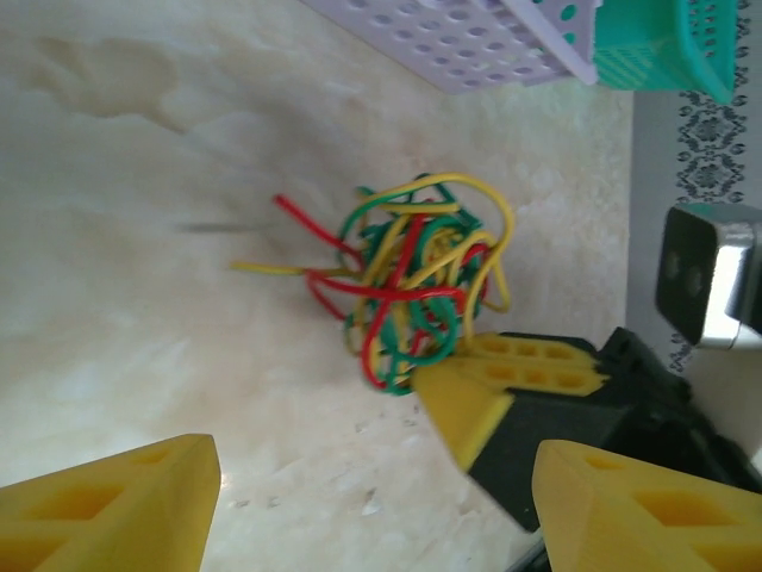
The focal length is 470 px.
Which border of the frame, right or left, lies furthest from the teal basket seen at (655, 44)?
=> left
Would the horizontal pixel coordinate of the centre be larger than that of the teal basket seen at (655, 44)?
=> no
